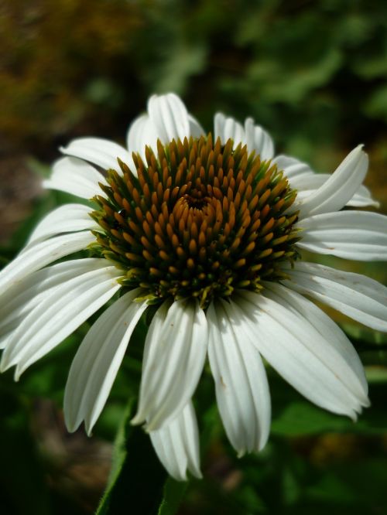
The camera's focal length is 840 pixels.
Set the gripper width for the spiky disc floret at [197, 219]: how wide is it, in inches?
1.4 in.

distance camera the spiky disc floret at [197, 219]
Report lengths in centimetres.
14.8 cm.

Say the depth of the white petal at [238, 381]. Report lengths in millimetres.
130 mm.

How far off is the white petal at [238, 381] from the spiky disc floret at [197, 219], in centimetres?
3.2 cm.

